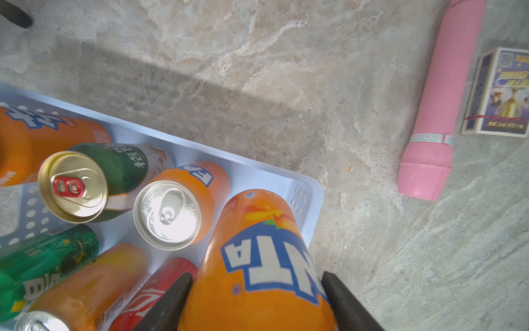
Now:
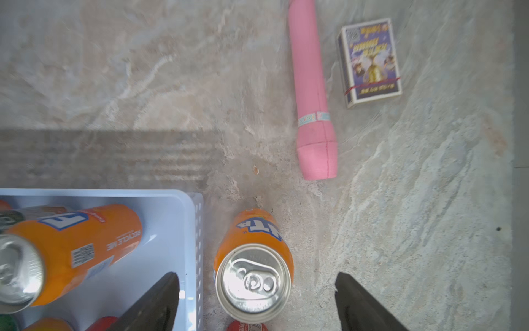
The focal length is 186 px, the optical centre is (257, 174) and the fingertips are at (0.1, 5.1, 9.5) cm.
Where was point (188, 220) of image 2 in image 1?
[314, 209]
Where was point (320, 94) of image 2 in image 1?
[453, 117]
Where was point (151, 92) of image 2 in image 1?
[269, 57]
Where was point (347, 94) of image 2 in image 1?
[468, 120]
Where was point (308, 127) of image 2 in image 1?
[429, 146]
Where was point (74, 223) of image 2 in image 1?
[209, 181]
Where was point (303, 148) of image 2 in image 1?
[414, 165]
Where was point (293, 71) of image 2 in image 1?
[426, 79]
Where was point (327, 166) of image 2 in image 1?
[435, 190]
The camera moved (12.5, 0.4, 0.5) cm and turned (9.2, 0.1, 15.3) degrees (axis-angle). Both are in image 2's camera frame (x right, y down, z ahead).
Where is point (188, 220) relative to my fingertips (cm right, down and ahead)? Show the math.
In image 1: (314, 209)
Lens distortion: small
With the camera's turn undone = (314, 209) rotated by (-9.2, -0.1, -15.3) degrees = (327, 224)
Shift in x = 327 - 188 = 139 px
Pixels from centre = 327 - 257 = 70 px
Depth = (focal length * move right - pixels from centre * move ahead) / shift = (186 * 12.5 - 70 * 0.5) / 139 = (2325 - 35) / 139 = 2290 / 139 = 16.5 cm
Right of the camera ~ -6.0 cm
Down from the camera ~ 3.8 cm
Offset = (right, down, depth) - fingertips = (-6.0, 3.8, 16.5) - (0.1, 5.1, 9.5) = (-6.1, -1.3, 7.0) cm
Would closing now pinch that exact spot? no
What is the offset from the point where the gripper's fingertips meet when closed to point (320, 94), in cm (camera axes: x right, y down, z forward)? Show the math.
In image 1: (453, 117)
Lens distortion: small
With the camera's turn undone = (453, 117) rotated by (-9.2, -0.1, -15.3) degrees = (425, 102)
Shift in x = 425 - 320 = 105 px
Pixels from centre = 425 - 257 = 168 px
Depth = (focal length * move right - pixels from centre * move ahead) / shift = (186 * 12.5 - 168 * 0.5) / 105 = (2325 - 84) / 105 = 2241 / 105 = 21.3 cm
Right of the camera ~ 7.2 cm
Down from the camera ~ -8.5 cm
Offset = (right, down, depth) - fingertips = (7.2, -8.5, 21.3) - (0.1, 5.1, 9.5) = (7.1, -13.6, 11.8) cm
Would closing now pinch that exact spot? no
